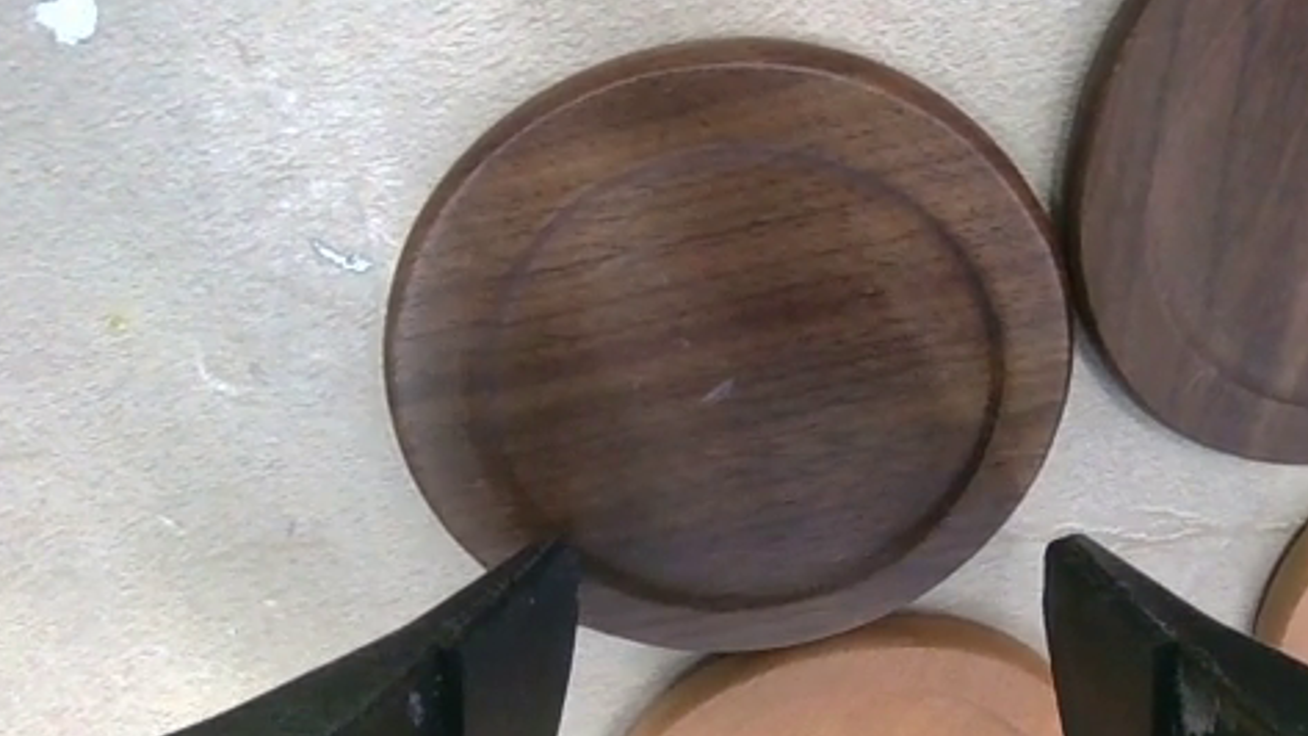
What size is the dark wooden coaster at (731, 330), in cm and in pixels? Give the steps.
True size ≈ 8.7 cm
Opposite edges: (388, 345), (1068, 345)
Size in pixels = 1068 − 388 = 680 px
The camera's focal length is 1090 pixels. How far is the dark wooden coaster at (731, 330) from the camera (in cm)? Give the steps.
Depth = focal length × true size ÷ size in pixels = 1090 × 8.7 ÷ 680 = 13.9 cm
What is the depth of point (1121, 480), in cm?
16.7
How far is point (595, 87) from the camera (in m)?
0.121
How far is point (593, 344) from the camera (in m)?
0.138
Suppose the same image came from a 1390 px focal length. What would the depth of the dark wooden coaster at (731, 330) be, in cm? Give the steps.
Depth = focal length × true size ÷ size in pixels = 1390 × 8.7 ÷ 680 = 17.8 cm
